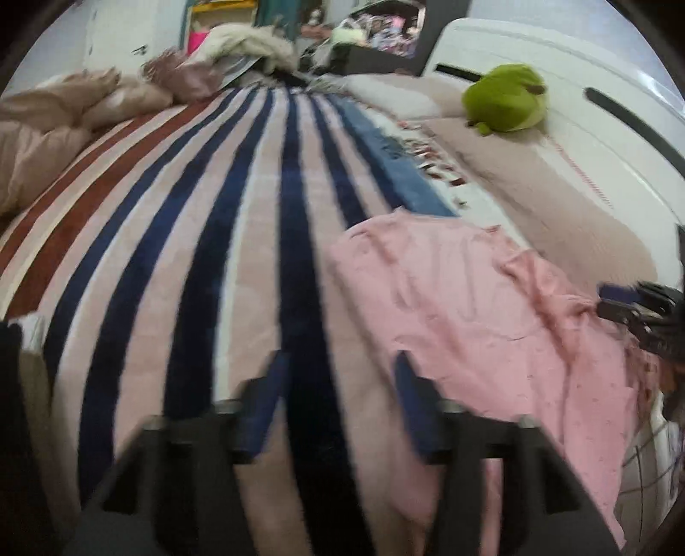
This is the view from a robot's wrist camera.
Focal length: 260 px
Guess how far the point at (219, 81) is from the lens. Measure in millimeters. ~621 millimeters
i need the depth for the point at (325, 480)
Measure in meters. ~0.109 meters
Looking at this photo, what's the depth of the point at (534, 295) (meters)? ~0.224 meters
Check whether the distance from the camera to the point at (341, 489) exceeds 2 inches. yes
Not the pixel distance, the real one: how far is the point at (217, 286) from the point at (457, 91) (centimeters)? ~100.9 centimeters
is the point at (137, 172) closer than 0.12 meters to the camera no
